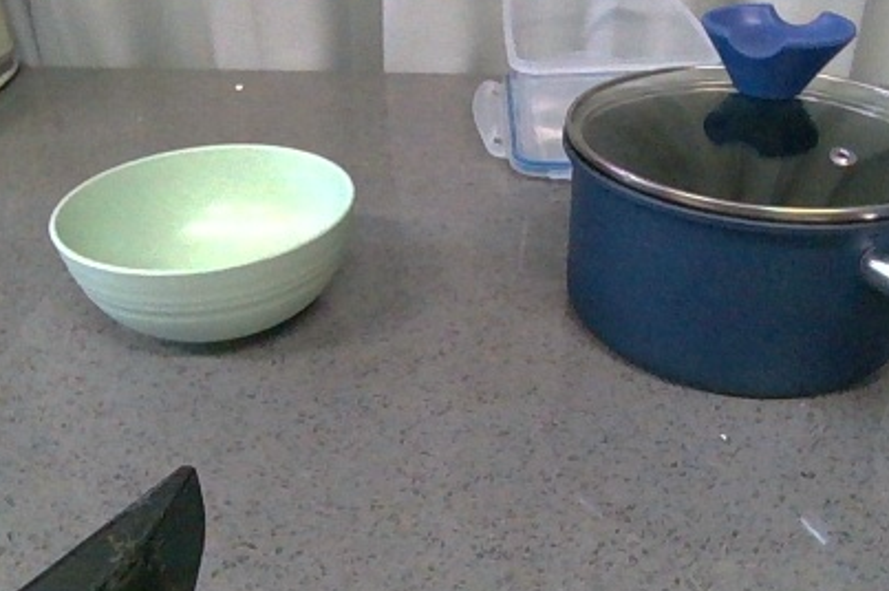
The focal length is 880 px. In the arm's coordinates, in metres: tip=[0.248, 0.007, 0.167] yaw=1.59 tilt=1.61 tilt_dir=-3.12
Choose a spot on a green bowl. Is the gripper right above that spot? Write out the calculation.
Green bowl: pixel (201, 245)
Where the gripper would land: below the image
Gap right in the image ≈ -0.154 m
Gap up in the image ≈ 0.333 m
Image right, in the arm's axes = (cos(yaw), sin(yaw)) = (cos(1.59), sin(1.59)) = (-0.019, 1.000)
Image up, in the arm's axes = (-sin(yaw), cos(yaw)) = (-1.000, -0.019)
Move = gap right × image right + gap up × image up = -0.154 × (-0.019, 1.000) + 0.333 × (-1.000, -0.019) = (-0.330, -0.160) m
New position = tip + move = (0.248, 0.007) + (-0.330, -0.160) = (-0.082, -0.153) m
Distance to move = √((-0.330)² + (-0.160)²) = 0.367 m
Lined up (within 0.02 m)? 0.367 ≥ 0.02, so no
